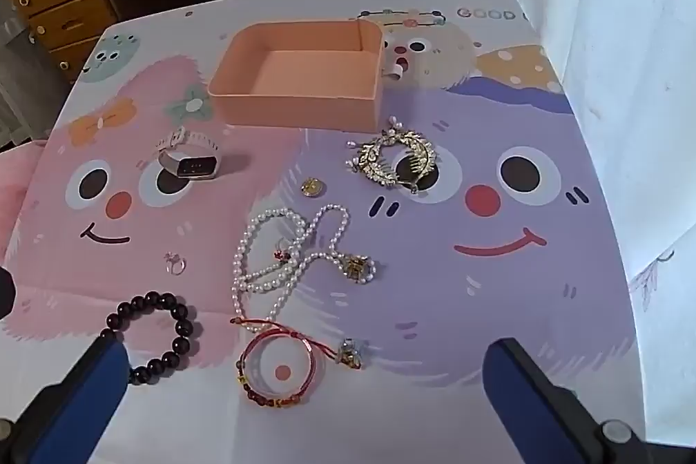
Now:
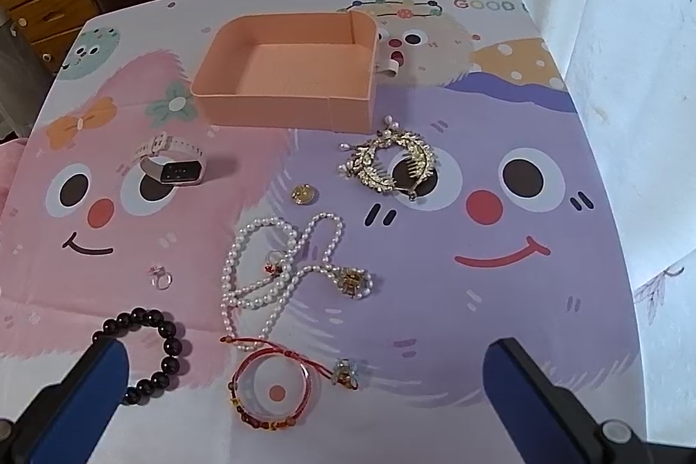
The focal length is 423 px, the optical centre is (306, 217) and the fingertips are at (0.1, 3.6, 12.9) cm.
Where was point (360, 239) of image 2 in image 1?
[364, 228]
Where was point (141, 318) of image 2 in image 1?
[155, 301]
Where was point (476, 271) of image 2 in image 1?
[475, 259]
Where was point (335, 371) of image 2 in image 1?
[338, 351]
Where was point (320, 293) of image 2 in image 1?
[326, 278]
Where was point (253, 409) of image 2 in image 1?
[259, 387]
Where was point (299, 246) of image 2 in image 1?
[307, 235]
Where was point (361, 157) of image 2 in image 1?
[366, 154]
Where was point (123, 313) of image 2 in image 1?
[137, 296]
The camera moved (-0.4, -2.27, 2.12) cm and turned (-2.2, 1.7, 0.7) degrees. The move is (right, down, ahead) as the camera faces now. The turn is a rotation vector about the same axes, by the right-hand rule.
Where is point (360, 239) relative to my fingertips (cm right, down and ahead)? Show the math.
Same point in image 1: (364, 228)
Lens distortion: small
Corrected for the turn = (364, 228) rotated by (2.2, -1.7, -0.7) degrees = (351, 211)
Disparity in y = 211 - 239 = -28 px
Pixels from centre = 211 - 217 = -6 px
Depth = (focal length * move down - pixels from centre * move ahead) / disparity = (423 * (-2.27) - (-6) * 2.12) / (-28) = (-960.21 - (-12.72)) / (-28) = -947.49 / (-28) = 33.8 cm
Right of the camera = (x - centre x) * depth / focal length = (360 - 306) * 33.8 / 423 = 4.3 cm
Down from the camera = (y - centre y) * depth / focal length = (239 - 217) * 33.8 / 423 = 1.8 cm
From the fingertips = (right, down, depth) - fingertips = (4.3, 1.8, 33.8) - (0.1, 3.6, 12.9) = (4.2, -1.8, 20.9) cm
Is that point where the fingertips would close? no
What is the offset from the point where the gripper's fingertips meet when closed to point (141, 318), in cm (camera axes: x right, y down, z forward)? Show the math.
Same point in image 1: (155, 301)
Lens distortion: too large to triangulate
Estimated depth ≈ 33.1 cm
Right of the camera ≈ -13.9 cm
Down from the camera ≈ 8.5 cm
From the fingertips = (right, down, depth) - fingertips = (-13.9, 8.5, 33.1) - (0.1, 3.6, 12.9) = (-14.0, 4.9, 20.2) cm
Is that point where the fingertips would close? no
